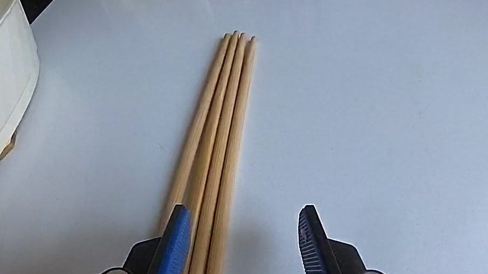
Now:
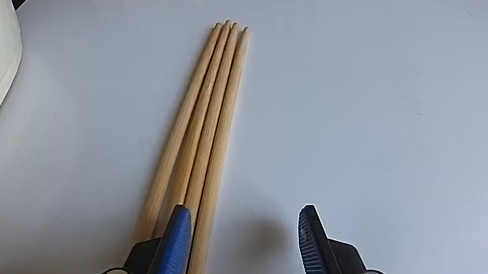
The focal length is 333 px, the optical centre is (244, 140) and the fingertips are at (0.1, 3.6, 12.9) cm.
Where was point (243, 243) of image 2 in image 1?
[255, 243]
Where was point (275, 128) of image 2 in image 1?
[283, 132]
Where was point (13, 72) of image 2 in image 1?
[33, 85]
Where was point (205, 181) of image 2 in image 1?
[220, 183]
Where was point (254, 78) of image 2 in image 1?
[264, 85]
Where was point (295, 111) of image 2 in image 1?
[301, 115]
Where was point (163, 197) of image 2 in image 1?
[182, 200]
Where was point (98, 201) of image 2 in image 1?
[119, 205]
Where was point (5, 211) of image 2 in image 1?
[29, 216]
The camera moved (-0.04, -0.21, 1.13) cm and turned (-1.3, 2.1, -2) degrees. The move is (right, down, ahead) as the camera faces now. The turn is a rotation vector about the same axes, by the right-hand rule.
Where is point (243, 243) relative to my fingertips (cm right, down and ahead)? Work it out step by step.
Match in image 1: (255, 243)
Lens distortion: small
With the camera's turn undone = (255, 243) rotated by (1.3, -2.1, 2) degrees = (239, 235)
Parallax in y = 235 - 243 = -8 px, too small to triangulate
Depth ≈ 13.3 cm
Right of the camera = (x - centre x) * depth / focal length = (243 - 244) * 13.3 / 333 = 0.0 cm
Down from the camera = (y - centre y) * depth / focal length = (243 - 140) * 13.3 / 333 = 4.1 cm
Offset = (right, down, depth) - fingertips = (0.0, 4.1, 13.3) - (0.1, 3.6, 12.9) = (-0.1, 0.5, 0.4) cm
Would closing now pinch that exact spot? yes
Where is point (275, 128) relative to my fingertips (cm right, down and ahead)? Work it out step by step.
Match in image 1: (283, 132)
Lens distortion: small
With the camera's turn undone = (283, 132) rotated by (1.3, -2.1, 2) degrees = (271, 126)
Parallax in x = 271 - 275 = -4 px, too small to triangulate
Depth ≈ 16.6 cm
Right of the camera = (x - centre x) * depth / focal length = (275 - 244) * 16.6 / 333 = 1.5 cm
Down from the camera = (y - centre y) * depth / focal length = (128 - 140) * 16.6 / 333 = -0.6 cm
Offset = (right, down, depth) - fingertips = (1.5, -0.6, 16.6) - (0.1, 3.6, 12.9) = (1.4, -4.2, 3.7) cm
Would closing now pinch that exact spot? no
